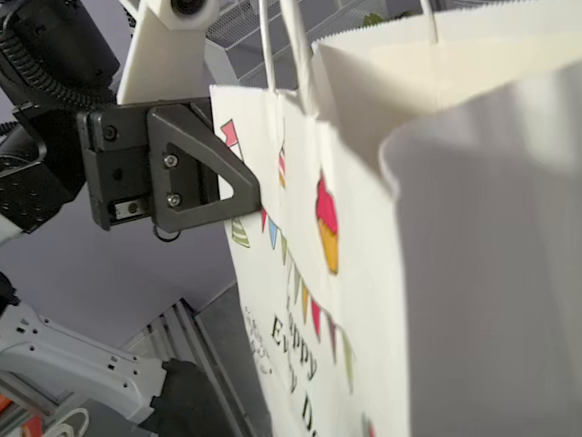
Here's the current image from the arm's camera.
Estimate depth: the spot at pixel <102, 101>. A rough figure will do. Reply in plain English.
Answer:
Along the camera's viewing axis, the spot at pixel <102, 101> is 29 centimeters out.
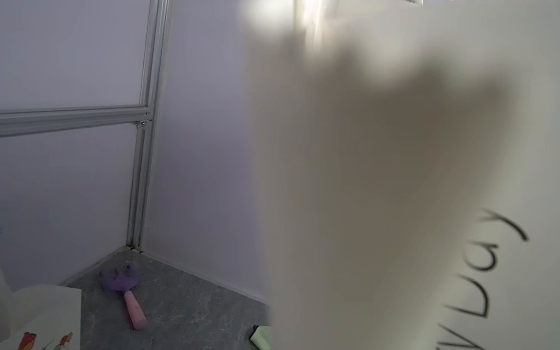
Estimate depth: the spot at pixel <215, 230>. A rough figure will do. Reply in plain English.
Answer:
Along the camera's viewing axis, the spot at pixel <215, 230> is 86 centimeters out.
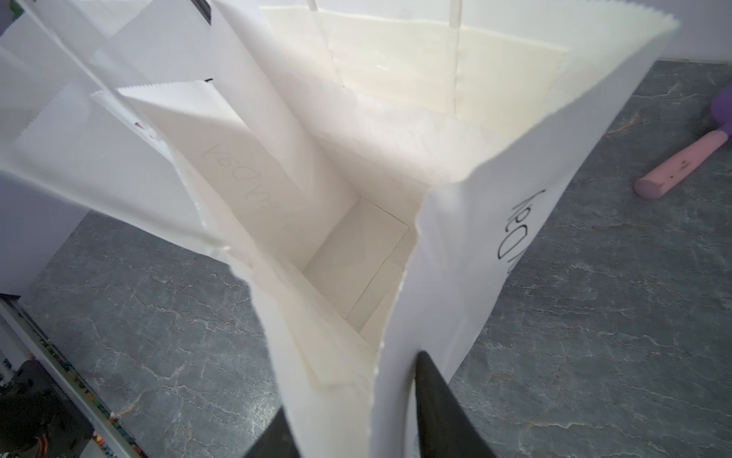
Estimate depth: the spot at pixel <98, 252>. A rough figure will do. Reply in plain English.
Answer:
Along the camera's viewing axis, the spot at pixel <98, 252> is 48 centimeters out.
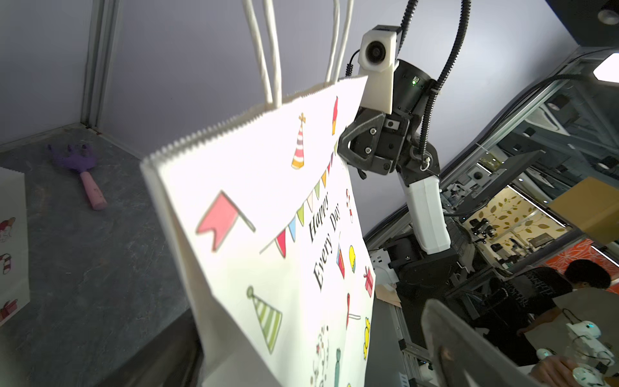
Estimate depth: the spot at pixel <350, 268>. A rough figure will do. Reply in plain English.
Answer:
Along the camera's viewing axis, the spot at pixel <350, 268> is 21 centimeters out.
